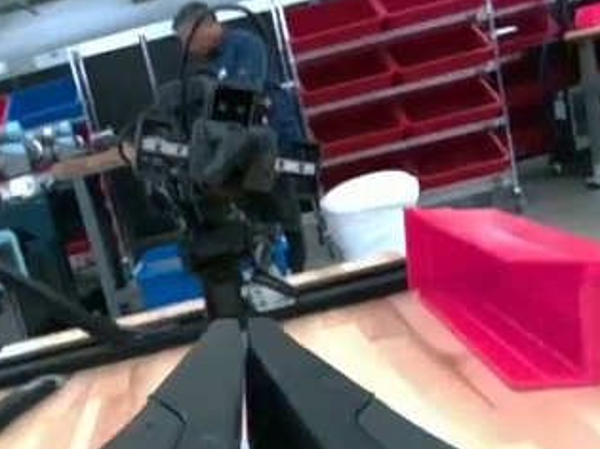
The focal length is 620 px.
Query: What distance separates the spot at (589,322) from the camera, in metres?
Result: 0.50
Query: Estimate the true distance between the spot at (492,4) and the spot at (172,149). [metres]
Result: 3.80
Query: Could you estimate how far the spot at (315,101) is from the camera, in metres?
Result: 3.69
